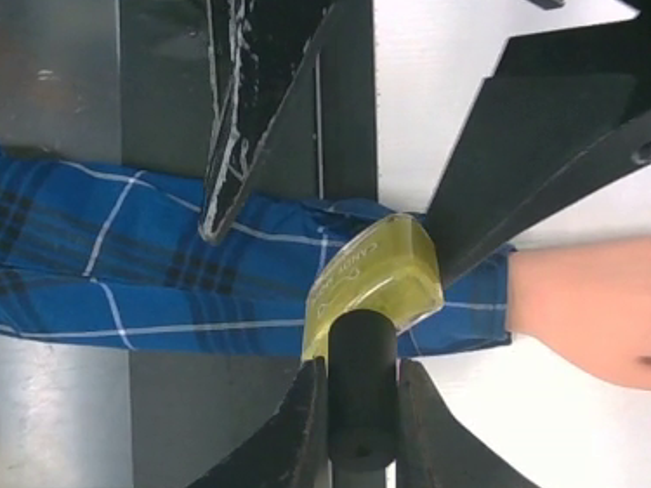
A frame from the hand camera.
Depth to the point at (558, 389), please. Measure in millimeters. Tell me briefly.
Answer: The depth at the point at (558, 389) is 399 millimetres.
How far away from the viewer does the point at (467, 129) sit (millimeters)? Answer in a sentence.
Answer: The distance from the camera to the point at (467, 129) is 185 millimetres.
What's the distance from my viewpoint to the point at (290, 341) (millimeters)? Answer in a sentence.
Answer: In camera coordinates, the point at (290, 341) has a depth of 408 millimetres.
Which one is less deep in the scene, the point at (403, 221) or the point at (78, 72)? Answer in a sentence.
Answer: Comparing the point at (403, 221) and the point at (78, 72), the smaller distance from the camera belongs to the point at (403, 221).
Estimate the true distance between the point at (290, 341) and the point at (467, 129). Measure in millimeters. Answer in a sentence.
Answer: Going straight from the point at (290, 341) to the point at (467, 129) covers 247 millimetres.
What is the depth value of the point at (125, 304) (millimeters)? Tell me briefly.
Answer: The depth at the point at (125, 304) is 406 millimetres.
